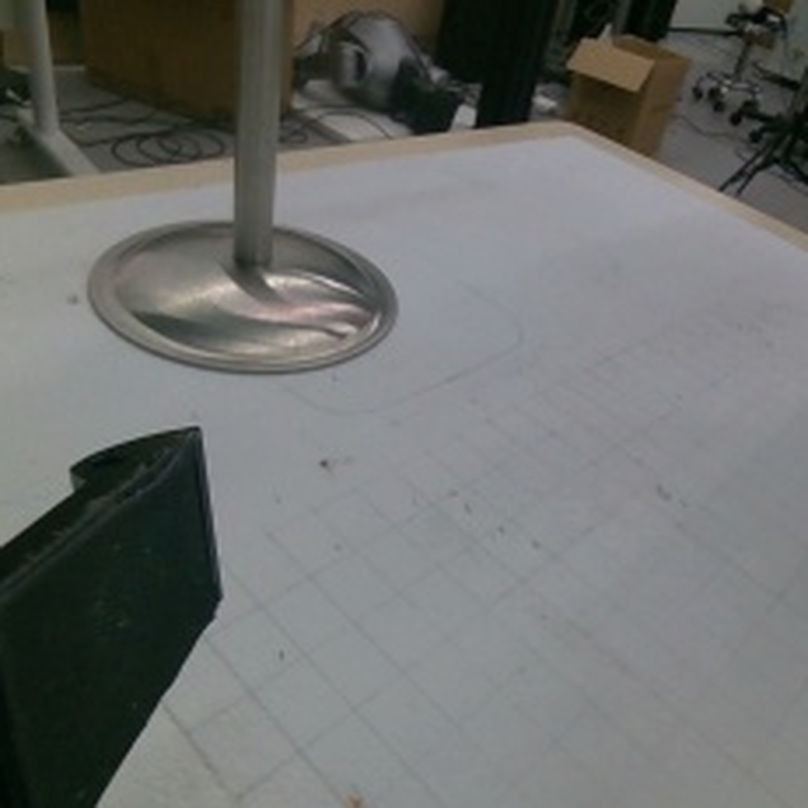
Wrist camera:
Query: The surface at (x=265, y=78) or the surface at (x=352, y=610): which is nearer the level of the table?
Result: The surface at (x=352, y=610).
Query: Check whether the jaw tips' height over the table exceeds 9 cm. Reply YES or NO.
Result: YES.
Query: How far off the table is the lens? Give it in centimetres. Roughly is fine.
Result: 20 cm.
